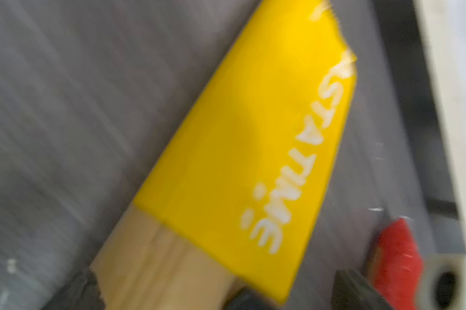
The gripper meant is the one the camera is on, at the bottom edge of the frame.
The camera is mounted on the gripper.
Ignoring sideways offset, the yellow PASTATIME pack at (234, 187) is ahead of the fingertips along the approach axis by 44 millimeters.
To line the gripper up with the yellow PASTATIME pack, it should move 11 millimeters right and 1 millimeter up.
